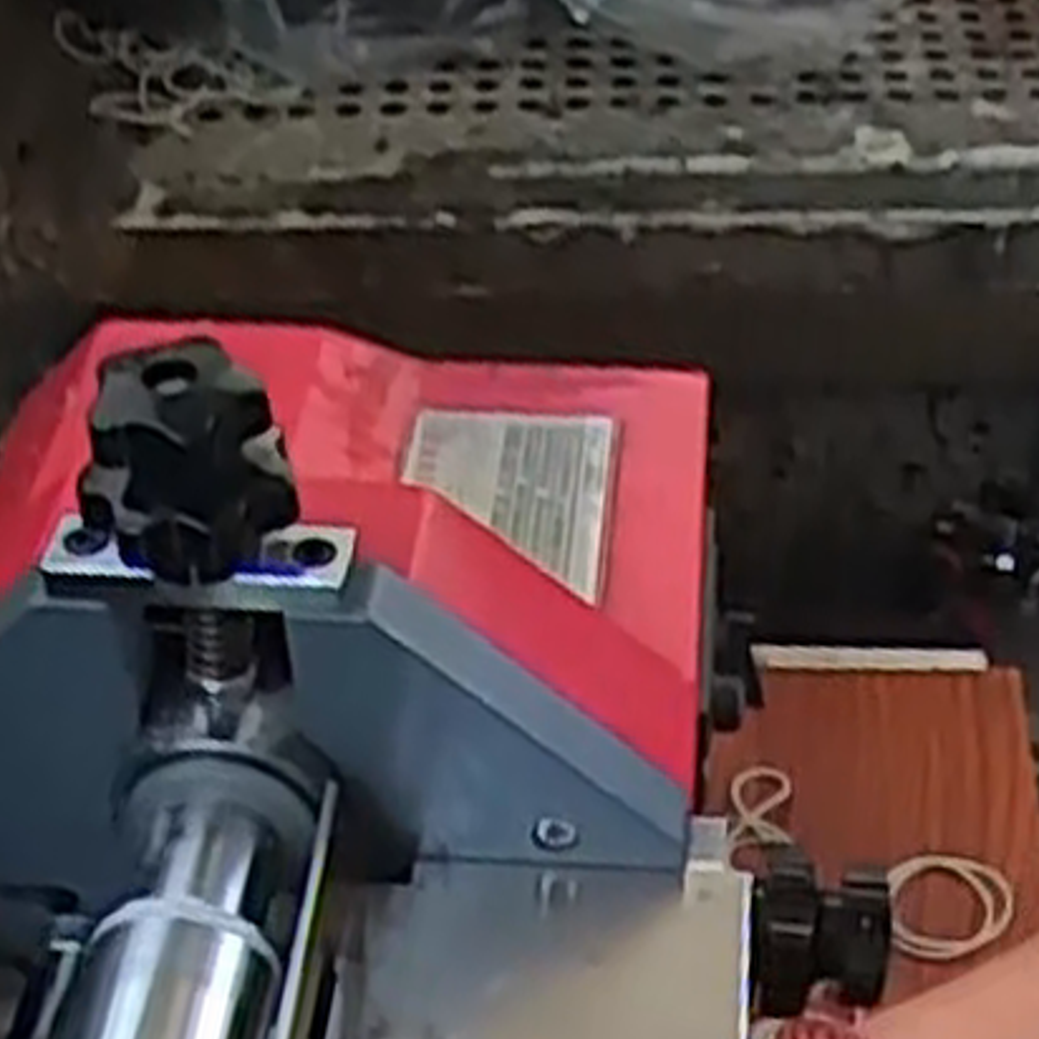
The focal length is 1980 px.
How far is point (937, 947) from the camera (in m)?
0.746
